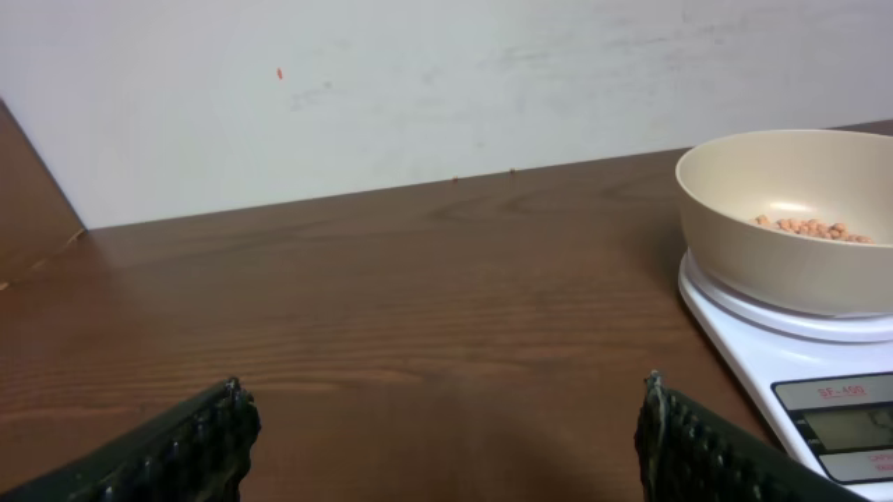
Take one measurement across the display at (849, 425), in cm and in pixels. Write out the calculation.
True size ≈ 2.0 cm
Edge pixels: (848, 409), (851, 448)
Size in the image = √((851 - 848)² + (448 - 409)²) = 39 px
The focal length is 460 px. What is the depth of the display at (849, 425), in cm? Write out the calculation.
Depth = focal length × true size / size in the image = 460 × 2.0 / 39 = 23.6 cm
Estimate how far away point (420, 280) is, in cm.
41.8
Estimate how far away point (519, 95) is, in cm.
55.3
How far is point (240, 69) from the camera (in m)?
0.530
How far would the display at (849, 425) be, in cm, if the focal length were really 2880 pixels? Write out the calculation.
Depth = focal length × true size / size in the image = 2880 × 2.0 / 39 = 147.7 cm
